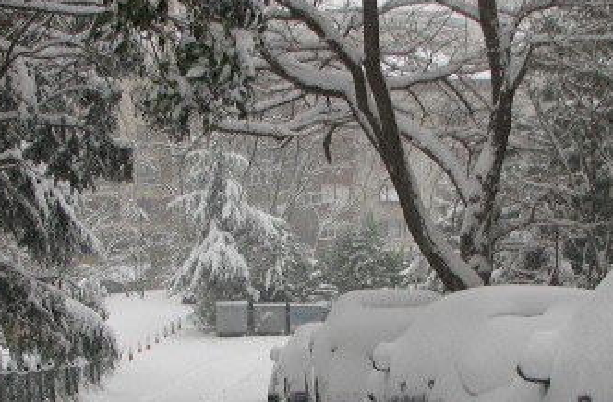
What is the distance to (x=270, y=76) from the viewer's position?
20.9 meters

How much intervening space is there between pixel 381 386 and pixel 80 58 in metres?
5.65

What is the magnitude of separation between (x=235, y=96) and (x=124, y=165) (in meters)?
8.02

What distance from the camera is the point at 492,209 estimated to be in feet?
62.9

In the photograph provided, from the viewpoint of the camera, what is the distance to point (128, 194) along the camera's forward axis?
70148 millimetres

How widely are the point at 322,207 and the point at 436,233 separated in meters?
59.3

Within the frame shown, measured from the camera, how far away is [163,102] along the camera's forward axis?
786 centimetres

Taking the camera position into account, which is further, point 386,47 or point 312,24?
point 386,47

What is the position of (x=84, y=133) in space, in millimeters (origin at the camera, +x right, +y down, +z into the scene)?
(-2888, -875, 15178)

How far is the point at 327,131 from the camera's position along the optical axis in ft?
69.6

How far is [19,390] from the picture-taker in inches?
754

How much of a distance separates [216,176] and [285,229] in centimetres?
535

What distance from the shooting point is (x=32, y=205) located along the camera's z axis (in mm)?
18340

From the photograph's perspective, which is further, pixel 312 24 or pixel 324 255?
pixel 324 255

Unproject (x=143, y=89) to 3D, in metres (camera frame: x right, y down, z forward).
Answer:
(-1.28, -0.87, 9.14)

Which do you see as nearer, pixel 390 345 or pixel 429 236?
pixel 390 345

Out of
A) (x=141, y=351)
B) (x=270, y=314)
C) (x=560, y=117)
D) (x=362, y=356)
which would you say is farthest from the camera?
(x=270, y=314)

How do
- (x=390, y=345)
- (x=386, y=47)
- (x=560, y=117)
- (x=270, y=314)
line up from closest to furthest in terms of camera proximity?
(x=390, y=345) < (x=386, y=47) < (x=560, y=117) < (x=270, y=314)

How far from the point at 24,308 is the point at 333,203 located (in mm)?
52191

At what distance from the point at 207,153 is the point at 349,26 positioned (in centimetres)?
3795

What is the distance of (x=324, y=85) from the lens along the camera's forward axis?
1839 cm

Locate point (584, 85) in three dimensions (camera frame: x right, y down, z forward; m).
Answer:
(5.80, -2.41, 24.48)

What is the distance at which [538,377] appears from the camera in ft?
25.1
